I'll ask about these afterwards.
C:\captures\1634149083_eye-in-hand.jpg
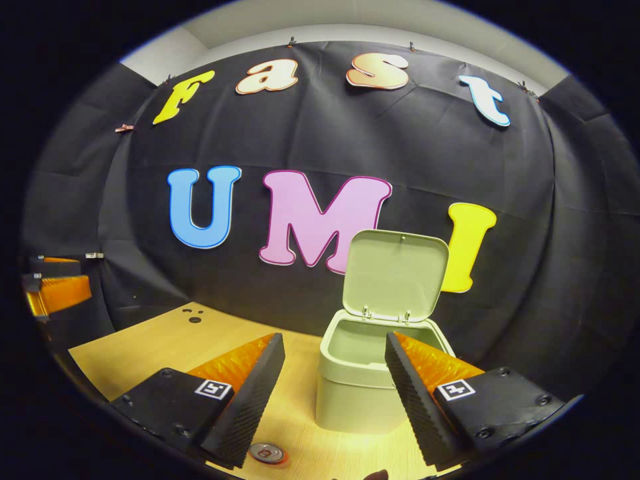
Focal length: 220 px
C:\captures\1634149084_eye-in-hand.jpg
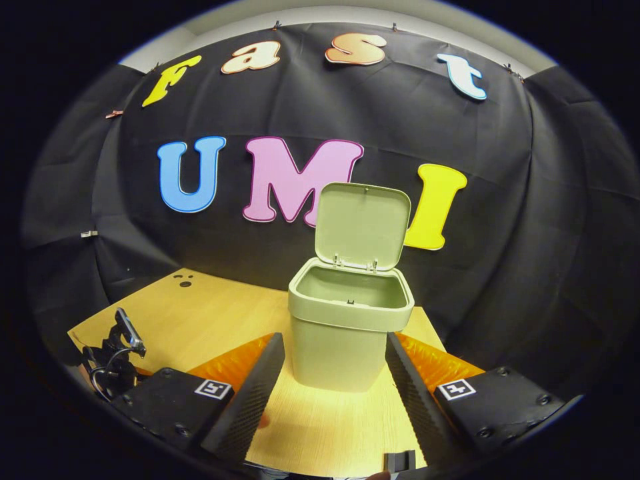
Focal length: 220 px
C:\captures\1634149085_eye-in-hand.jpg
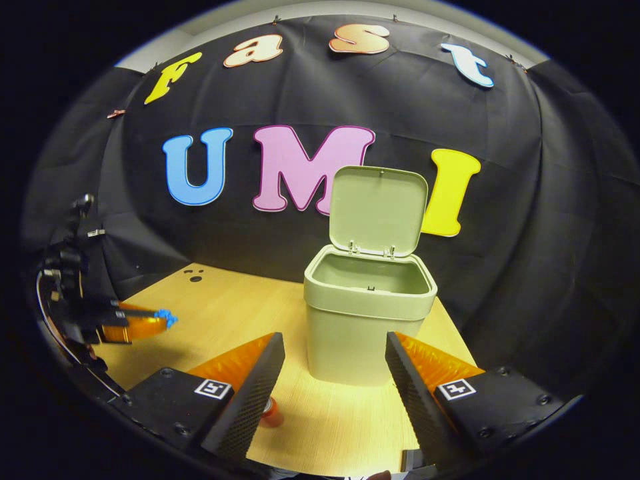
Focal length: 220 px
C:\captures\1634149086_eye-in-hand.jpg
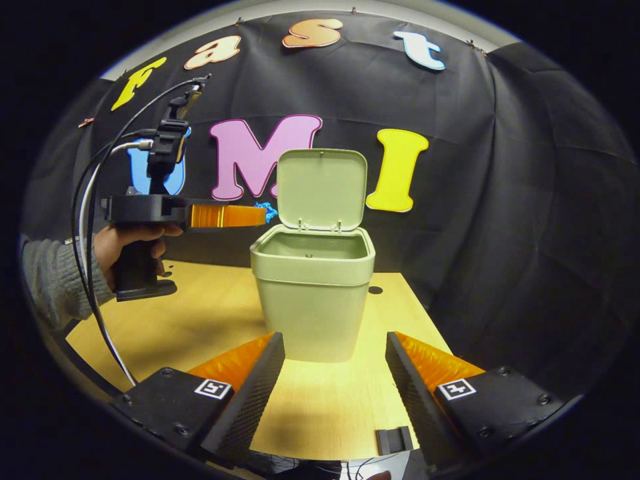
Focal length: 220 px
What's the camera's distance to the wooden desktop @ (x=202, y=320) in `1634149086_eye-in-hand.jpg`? 51.2 cm
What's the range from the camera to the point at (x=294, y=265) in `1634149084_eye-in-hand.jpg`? 74.7 cm
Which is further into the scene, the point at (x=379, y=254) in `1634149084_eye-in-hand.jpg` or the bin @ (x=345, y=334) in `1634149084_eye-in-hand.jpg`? the point at (x=379, y=254) in `1634149084_eye-in-hand.jpg`
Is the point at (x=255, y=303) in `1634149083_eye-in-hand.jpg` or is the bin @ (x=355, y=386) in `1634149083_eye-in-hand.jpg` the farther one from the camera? the point at (x=255, y=303) in `1634149083_eye-in-hand.jpg`
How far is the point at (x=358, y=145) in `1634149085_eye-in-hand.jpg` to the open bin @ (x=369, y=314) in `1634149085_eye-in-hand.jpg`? 48.4 cm
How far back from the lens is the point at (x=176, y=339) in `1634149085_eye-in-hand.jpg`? 42.9 cm
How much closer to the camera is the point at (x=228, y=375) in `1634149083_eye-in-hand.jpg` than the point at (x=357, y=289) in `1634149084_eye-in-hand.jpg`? 42.1 cm
